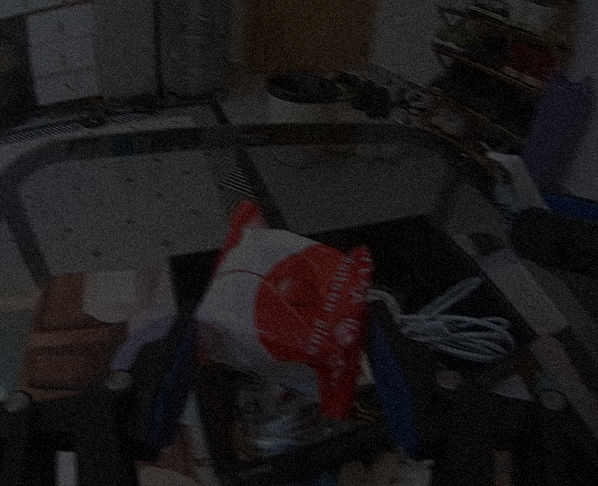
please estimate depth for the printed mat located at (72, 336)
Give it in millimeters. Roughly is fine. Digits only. 218
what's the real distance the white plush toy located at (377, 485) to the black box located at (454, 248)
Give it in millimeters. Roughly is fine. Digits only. 152
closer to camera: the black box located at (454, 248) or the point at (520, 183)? point at (520, 183)
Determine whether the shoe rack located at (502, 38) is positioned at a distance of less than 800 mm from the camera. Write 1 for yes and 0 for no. 0
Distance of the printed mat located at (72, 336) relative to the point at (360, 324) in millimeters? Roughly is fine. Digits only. 214
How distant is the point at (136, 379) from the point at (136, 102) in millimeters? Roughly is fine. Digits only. 1858
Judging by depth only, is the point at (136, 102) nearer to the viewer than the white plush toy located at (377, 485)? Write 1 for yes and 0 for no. 0
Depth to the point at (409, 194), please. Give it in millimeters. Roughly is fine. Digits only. 430
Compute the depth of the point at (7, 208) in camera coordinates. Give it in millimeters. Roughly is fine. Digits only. 315
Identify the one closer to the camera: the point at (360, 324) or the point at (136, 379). point at (136, 379)
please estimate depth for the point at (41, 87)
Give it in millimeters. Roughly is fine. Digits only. 1343
